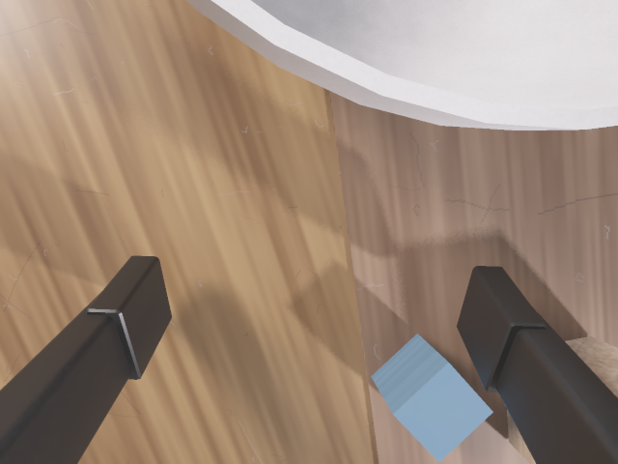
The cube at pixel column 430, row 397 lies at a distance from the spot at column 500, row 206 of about 7.2 centimeters.
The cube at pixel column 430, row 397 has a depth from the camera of 11.3 centimeters.
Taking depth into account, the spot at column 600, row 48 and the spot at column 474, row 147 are 4.3 centimeters apart.
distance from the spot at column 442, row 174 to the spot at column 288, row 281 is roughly 6.6 centimeters
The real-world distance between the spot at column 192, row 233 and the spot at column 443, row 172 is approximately 9.0 centimeters.
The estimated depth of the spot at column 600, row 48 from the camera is 9.5 centimeters.
